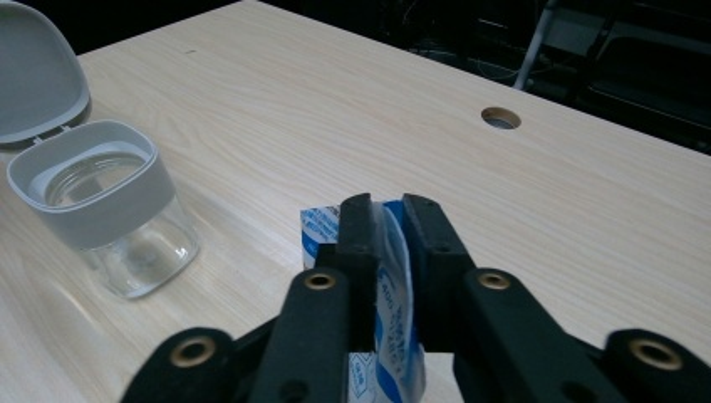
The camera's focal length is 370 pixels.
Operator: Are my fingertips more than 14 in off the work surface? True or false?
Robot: false
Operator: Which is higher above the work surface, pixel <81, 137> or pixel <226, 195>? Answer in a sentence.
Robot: It's pixel <81, 137>.
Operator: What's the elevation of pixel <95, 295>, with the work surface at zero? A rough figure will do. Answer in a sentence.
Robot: It's 0 in up.
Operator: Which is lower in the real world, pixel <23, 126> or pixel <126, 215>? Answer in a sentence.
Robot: Pixel <126, 215> is lower.
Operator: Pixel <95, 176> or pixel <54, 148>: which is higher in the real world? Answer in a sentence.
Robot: Pixel <54, 148> is higher.
